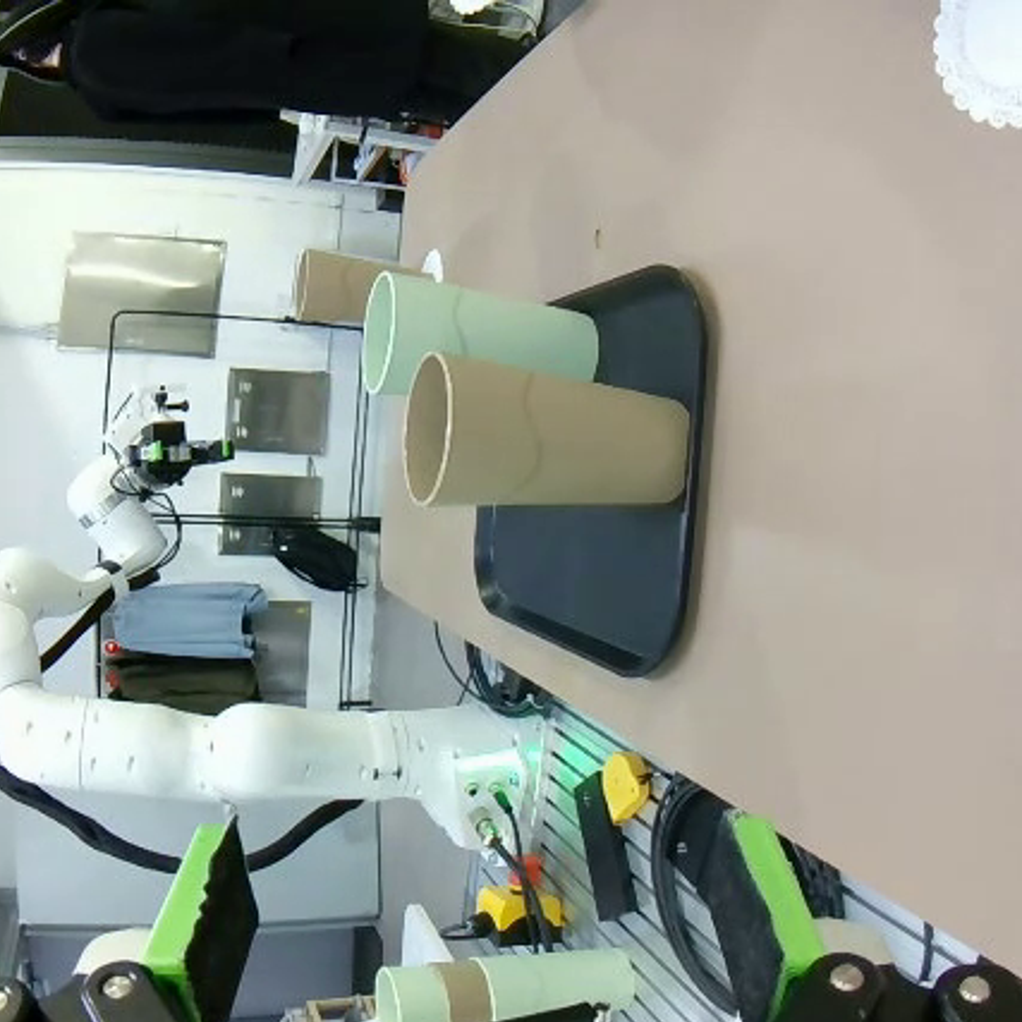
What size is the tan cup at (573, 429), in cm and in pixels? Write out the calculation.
Real size ≈ 16.7 cm
Opposite edges: (405, 429), (688, 429)
Size in the image = 688 − 405 = 283 px
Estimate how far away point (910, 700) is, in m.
0.340
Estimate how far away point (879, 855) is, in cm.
35.1
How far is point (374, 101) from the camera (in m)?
2.140
